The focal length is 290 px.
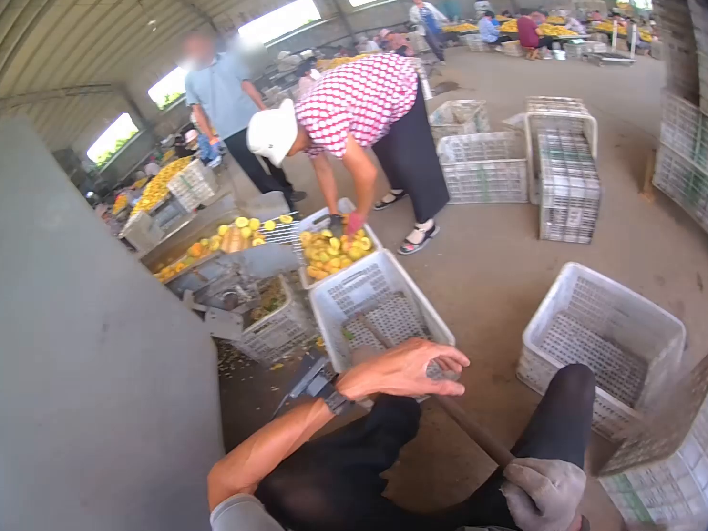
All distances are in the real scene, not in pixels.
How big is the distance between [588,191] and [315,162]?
1.224 meters

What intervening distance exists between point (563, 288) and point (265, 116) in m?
1.293

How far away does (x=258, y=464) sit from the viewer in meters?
0.299

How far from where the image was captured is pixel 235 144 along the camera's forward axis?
71.13 inches

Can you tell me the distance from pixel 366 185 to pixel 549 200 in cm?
77.2

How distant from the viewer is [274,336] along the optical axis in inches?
47.43

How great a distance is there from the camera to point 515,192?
1.335m

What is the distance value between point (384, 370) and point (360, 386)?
0.117ft

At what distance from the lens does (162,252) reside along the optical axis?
4.301 ft

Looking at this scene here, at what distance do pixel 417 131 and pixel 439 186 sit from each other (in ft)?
0.988

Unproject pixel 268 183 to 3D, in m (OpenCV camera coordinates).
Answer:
(-0.669, -0.646, 2.173)

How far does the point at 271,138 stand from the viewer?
1.022 meters

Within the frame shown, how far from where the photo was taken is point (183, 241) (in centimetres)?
131.2

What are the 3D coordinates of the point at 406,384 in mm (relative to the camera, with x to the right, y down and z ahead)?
(67, 149, 342)

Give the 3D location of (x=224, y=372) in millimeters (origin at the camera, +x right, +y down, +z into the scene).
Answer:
(-671, 557, 1342)

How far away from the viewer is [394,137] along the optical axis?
1.405 meters

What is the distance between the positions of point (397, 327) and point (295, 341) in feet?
1.514

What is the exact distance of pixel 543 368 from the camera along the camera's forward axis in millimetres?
678
